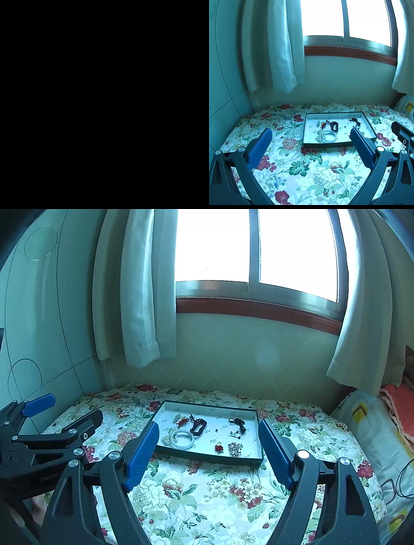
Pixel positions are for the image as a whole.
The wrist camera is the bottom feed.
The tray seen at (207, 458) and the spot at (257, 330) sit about 54 cm from each other.
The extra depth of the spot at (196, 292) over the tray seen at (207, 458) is 37 cm.
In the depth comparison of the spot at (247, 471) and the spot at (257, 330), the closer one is the spot at (247, 471).
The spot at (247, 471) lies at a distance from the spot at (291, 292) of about 80 cm.
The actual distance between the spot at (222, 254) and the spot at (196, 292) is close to 26 cm.
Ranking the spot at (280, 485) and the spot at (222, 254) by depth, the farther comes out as the spot at (222, 254).
